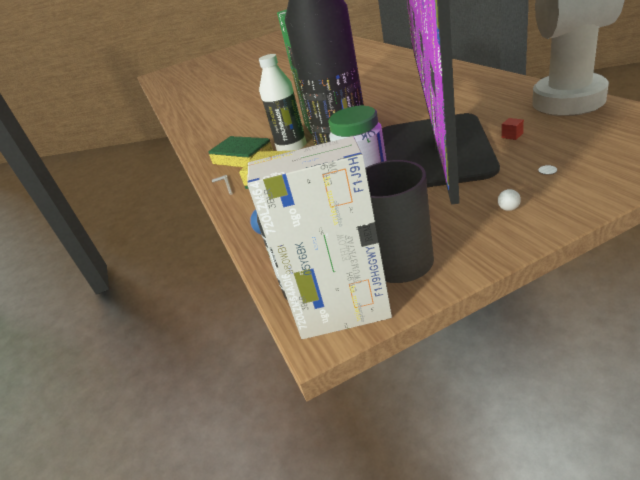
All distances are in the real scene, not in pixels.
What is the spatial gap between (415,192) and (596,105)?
46.0 cm

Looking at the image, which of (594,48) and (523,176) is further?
(594,48)

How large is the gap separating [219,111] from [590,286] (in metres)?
1.384

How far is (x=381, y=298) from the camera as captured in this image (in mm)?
450

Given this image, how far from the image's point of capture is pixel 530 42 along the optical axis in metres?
3.109

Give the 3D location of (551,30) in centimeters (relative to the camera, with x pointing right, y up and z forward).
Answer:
(34.0, 30.8, 68.1)

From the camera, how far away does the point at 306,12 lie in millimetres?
599

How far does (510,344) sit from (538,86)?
99.1 cm

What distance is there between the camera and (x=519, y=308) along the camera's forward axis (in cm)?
162.4

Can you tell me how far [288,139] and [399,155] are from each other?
21.8 cm

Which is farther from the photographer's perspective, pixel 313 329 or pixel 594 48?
pixel 594 48

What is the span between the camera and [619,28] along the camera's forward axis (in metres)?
2.985

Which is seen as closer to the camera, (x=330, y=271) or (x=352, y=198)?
(x=352, y=198)

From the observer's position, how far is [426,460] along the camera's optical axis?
126.8 centimetres

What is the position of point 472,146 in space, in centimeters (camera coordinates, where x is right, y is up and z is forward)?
(23.0, 14.1, 69.9)

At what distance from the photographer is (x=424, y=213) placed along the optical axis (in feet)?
1.546

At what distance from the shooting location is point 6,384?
74.03 inches
